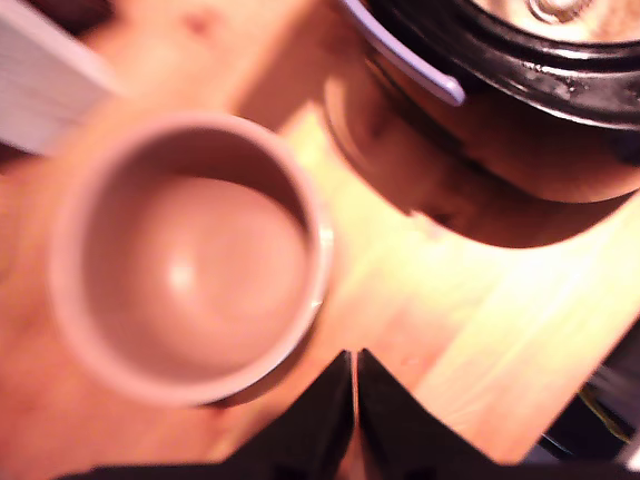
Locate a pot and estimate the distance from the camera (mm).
<186, 261>, 416mm
